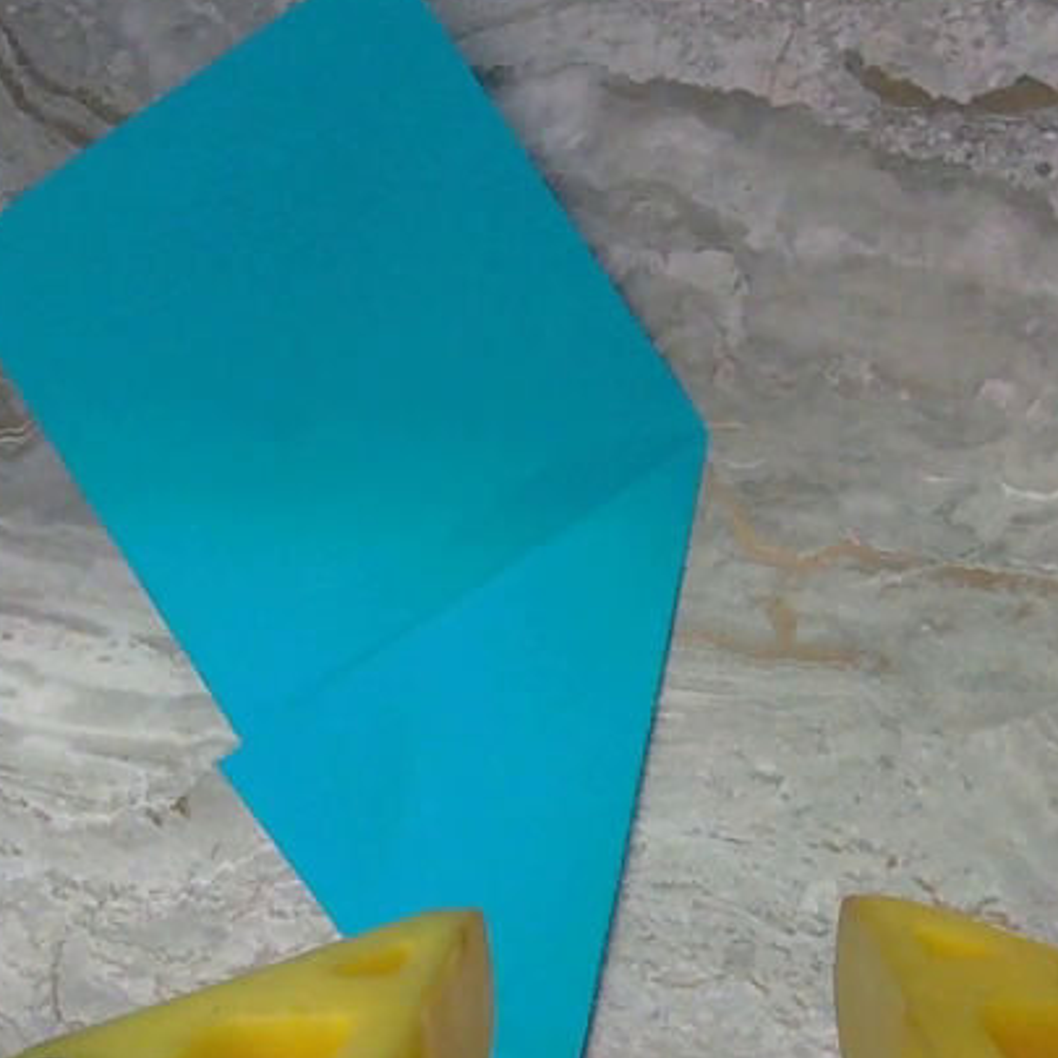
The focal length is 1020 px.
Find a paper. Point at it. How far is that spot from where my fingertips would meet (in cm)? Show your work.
Where the fingertips would meet: pixel (665, 954), depth ≈ 9.3 cm
Paper: pixel (380, 437), depth ≈ 17.3 cm
Ahead = object depth - fingertip depth = 17.3 - 9.3 = 8.0 cm
Right of the fingertips ≈ -4.7 cm
Down from the fingertips ≈ -5.7 cm
Total distance = √(ahead² + right² + down²) = √(8.0² + (-4.7)² + (-5.7)²) = 10.9 cm
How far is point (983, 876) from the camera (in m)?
0.155
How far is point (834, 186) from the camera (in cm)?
16.2
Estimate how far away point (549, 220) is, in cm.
16.9
